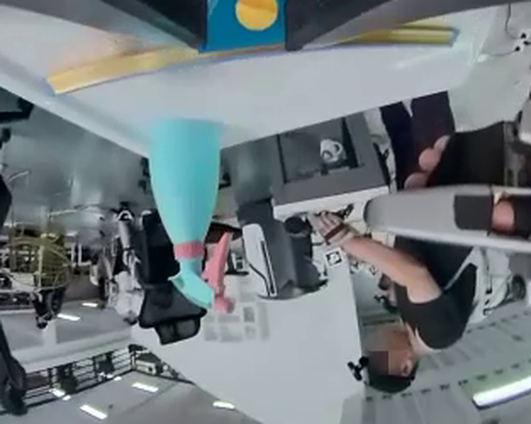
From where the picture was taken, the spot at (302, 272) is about 104.8 inches away.
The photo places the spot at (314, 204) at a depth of 36.8 inches.
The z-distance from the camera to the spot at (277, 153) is 40.2 inches.
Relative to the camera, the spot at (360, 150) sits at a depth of 37.7 inches.
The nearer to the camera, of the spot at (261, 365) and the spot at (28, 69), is the spot at (28, 69).
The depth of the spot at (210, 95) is 9.4 inches.
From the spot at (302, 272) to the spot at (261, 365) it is 82.2 inches.
